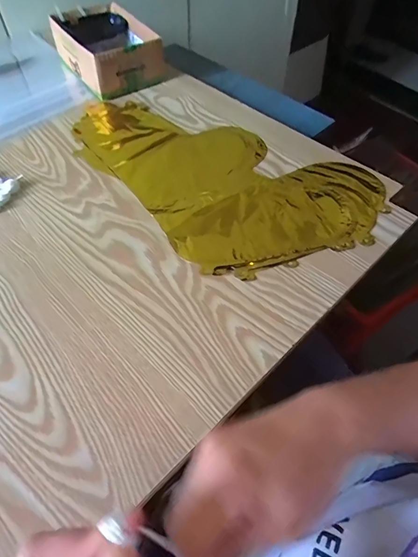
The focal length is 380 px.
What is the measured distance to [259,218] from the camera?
463mm

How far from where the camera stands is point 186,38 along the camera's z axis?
3.578ft

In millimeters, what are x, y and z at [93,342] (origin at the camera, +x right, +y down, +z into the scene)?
(-112, 63, 367)

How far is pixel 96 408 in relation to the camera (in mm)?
328

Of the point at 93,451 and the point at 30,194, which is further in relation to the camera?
the point at 30,194

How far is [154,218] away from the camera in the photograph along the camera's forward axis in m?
0.461

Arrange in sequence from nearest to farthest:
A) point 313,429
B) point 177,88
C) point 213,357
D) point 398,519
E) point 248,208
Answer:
point 313,429
point 398,519
point 213,357
point 248,208
point 177,88

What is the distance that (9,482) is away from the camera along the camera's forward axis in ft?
0.966

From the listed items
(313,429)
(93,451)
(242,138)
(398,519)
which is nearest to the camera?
(313,429)

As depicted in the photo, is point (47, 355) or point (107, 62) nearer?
point (47, 355)

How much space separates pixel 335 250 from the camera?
43.8cm

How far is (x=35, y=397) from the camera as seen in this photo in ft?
1.098

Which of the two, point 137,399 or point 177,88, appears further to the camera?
point 177,88

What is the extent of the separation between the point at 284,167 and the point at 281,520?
1.441 feet

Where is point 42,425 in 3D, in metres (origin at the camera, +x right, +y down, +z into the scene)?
(-0.142, 0.126, 0.320)

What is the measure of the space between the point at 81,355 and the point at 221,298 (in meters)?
0.150

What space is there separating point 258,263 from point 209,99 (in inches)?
14.04

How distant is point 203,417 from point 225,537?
13.1 cm

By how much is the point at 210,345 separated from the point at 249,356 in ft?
0.127

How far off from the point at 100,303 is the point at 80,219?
13.2cm

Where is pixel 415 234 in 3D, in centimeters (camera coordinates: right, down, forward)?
(59.5, -12.7, 108.0)

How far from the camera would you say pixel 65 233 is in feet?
1.486

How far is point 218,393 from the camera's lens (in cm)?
33.6
